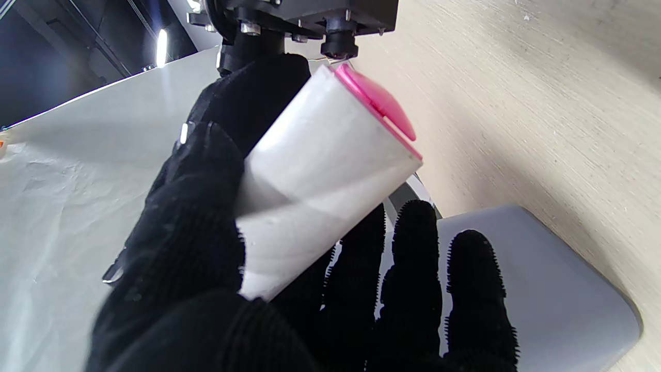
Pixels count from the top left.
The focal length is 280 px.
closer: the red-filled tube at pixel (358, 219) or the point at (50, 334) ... Not visible
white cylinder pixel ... (319, 175)
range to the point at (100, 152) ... 0.83 m
